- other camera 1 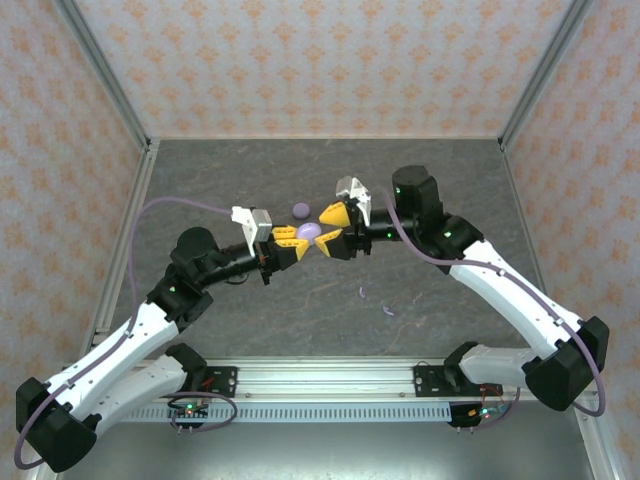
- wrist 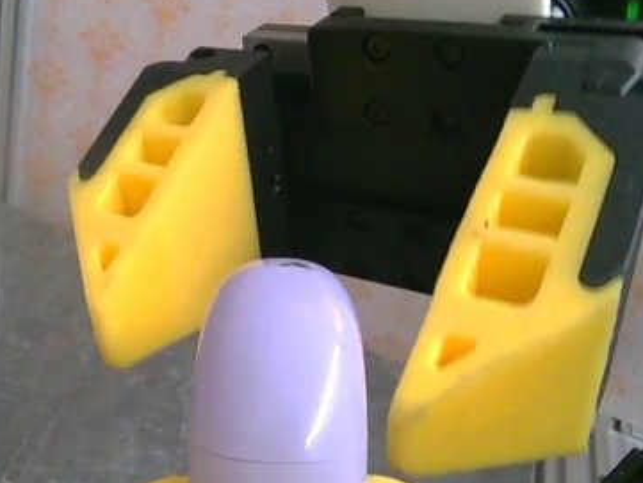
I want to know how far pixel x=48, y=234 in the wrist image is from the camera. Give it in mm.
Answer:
Approximately 807 millimeters.
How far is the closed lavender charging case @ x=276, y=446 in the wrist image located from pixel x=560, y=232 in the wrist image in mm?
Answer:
Approximately 66 millimeters.
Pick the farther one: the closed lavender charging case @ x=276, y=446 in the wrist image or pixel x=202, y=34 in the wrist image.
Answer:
Pixel x=202, y=34 in the wrist image.
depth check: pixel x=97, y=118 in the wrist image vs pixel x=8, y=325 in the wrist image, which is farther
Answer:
Pixel x=97, y=118 in the wrist image.
